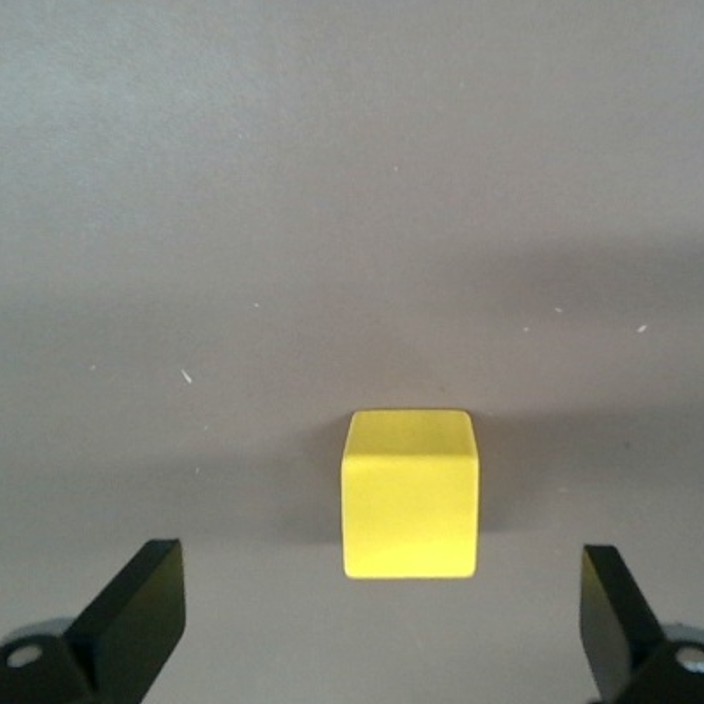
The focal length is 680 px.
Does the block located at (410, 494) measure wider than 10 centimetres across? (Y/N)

N

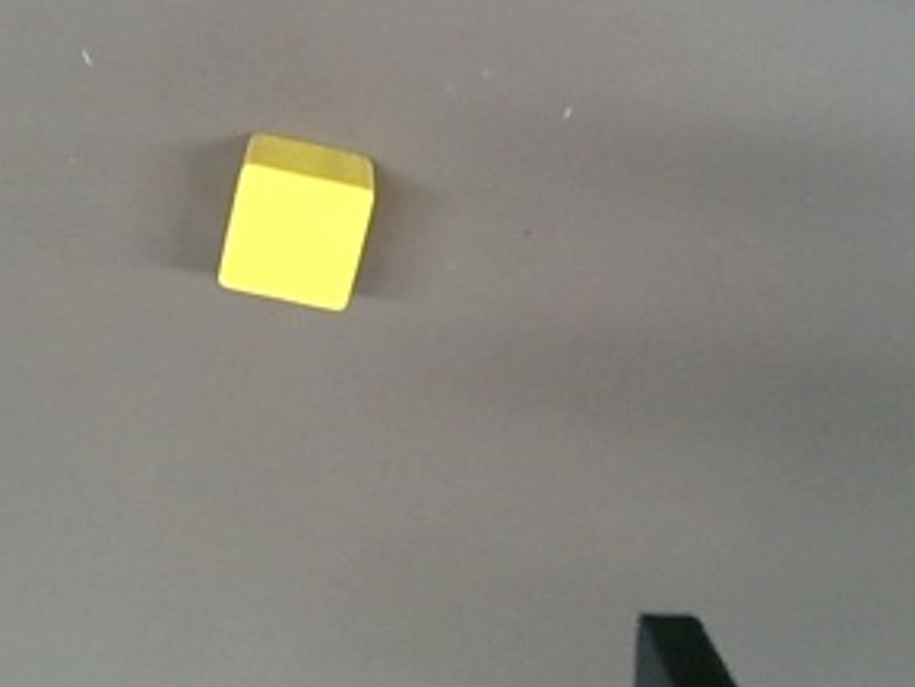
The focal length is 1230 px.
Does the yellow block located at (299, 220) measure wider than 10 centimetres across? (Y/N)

N

